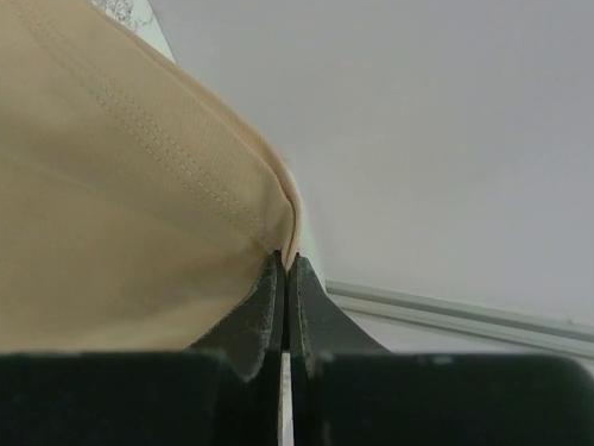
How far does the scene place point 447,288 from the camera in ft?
1.753

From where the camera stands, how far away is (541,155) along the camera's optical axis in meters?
0.370

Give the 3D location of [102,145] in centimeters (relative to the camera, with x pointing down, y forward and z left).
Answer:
(-3.0, 17.6, 7.5)

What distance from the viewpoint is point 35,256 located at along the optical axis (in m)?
0.191

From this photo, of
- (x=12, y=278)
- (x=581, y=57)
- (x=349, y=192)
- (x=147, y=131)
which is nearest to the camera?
(x=147, y=131)

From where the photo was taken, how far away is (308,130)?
44.8 cm

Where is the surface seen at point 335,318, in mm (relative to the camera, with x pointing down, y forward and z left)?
(19, 94, -8)

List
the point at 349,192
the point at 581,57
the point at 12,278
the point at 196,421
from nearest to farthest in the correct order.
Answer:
the point at 196,421, the point at 12,278, the point at 581,57, the point at 349,192

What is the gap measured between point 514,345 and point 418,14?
371mm

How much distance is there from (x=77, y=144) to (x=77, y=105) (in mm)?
16

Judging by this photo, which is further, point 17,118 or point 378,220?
point 378,220

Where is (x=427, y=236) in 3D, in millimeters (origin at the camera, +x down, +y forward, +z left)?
(13, 487, -136)

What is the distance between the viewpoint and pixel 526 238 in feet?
1.433

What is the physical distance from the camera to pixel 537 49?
0.313 meters

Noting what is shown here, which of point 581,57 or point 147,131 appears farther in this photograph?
point 581,57

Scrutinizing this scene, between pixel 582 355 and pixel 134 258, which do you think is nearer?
pixel 134 258

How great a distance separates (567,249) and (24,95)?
44.0 centimetres

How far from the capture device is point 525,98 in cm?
34.1

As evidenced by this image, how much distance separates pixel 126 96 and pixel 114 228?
5.2 cm

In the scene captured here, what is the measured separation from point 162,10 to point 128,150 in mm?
296

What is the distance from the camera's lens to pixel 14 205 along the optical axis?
0.624 ft

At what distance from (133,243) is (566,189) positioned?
352 millimetres

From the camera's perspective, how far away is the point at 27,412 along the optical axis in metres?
0.032
